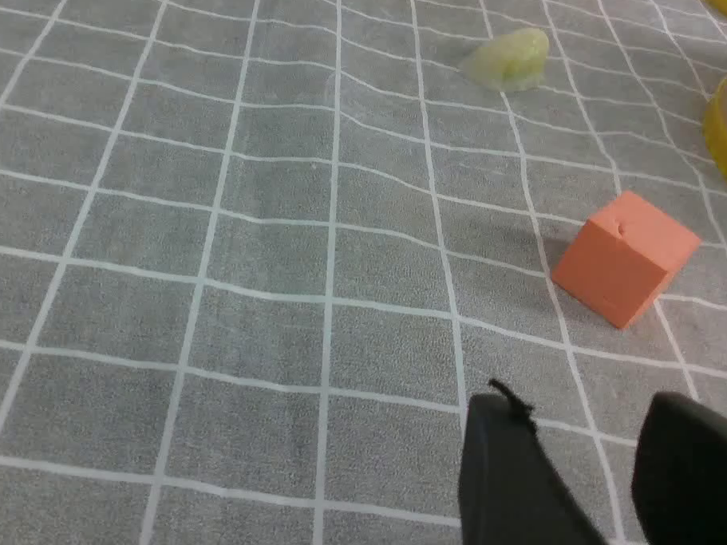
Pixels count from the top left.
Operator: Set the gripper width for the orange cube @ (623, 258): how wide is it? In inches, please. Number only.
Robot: 1.5
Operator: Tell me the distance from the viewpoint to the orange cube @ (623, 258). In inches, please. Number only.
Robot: 10.8
